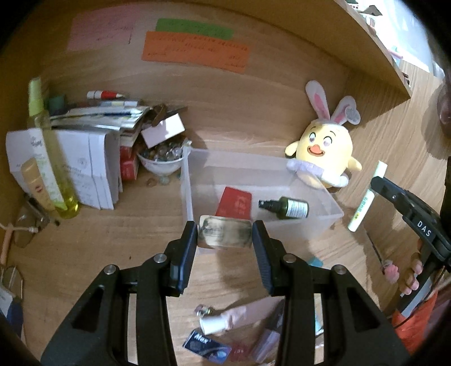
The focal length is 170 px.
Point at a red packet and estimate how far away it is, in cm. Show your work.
Position in the image: (235, 201)
Opposite edges: (220, 201), (251, 204)
Apparent size = √((251 - 220)² + (204 - 201)²) = 31 px
Physical size ≈ 5.7 cm
Distance = focal length × physical size / apparent size = 170 × 5.7 / 31 = 31.3 cm
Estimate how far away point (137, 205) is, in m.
0.261
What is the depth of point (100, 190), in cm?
20.7
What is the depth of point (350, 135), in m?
0.382
